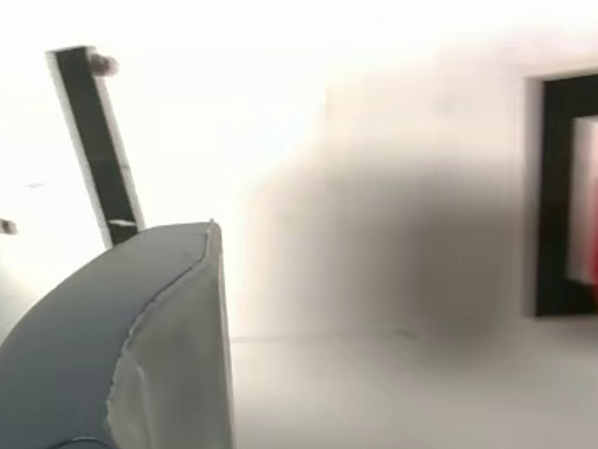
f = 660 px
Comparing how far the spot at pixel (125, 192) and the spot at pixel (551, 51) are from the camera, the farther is the spot at pixel (125, 192).
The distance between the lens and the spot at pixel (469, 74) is 26.6 cm.
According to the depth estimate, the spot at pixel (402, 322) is 31.4 cm from the camera.
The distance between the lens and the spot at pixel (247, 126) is 28.2 cm.
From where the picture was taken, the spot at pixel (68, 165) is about 29.8 cm away.
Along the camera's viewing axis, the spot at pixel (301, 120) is 27.9 cm out.
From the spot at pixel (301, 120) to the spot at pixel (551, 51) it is 9.5 cm.
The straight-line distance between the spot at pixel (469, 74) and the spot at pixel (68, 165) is 17.6 cm.
